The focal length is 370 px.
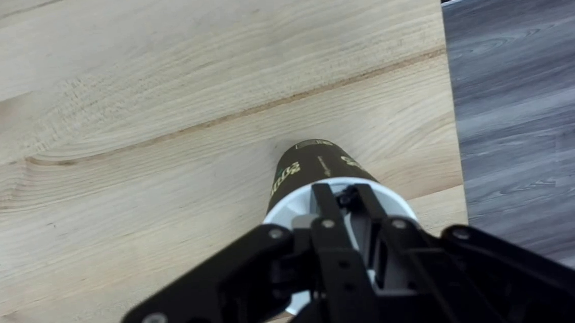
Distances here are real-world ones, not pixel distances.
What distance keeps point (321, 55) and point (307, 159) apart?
8.4cm

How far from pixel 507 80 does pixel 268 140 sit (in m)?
1.158

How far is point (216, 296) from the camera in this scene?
0.295 feet

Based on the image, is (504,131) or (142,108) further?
(504,131)

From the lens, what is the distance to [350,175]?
0.177 metres

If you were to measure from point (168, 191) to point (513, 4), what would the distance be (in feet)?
3.902

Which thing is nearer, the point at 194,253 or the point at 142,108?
the point at 142,108

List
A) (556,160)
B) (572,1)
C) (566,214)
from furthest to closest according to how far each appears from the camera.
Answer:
(566,214), (556,160), (572,1)

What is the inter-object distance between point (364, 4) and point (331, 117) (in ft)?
0.259

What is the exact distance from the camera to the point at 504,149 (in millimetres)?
1270

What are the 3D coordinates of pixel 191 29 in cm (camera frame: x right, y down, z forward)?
(-6.4, -8.9, 25.1)

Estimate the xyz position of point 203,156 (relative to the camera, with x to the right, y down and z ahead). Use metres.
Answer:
(-0.064, -0.004, 0.283)

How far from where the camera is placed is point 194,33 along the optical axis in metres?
0.252

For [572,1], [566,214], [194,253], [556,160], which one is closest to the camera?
[194,253]

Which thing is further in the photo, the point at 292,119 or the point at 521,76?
the point at 521,76

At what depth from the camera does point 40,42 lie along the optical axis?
9.73 inches

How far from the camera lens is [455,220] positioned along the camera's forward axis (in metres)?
0.319

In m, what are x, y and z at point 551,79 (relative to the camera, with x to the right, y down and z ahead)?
(0.810, -0.253, 1.186)

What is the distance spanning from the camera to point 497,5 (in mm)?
1099

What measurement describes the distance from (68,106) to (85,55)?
0.129 feet

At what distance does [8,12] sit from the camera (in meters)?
0.240

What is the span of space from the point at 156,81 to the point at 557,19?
127.7 centimetres

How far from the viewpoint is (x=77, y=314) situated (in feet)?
1.075
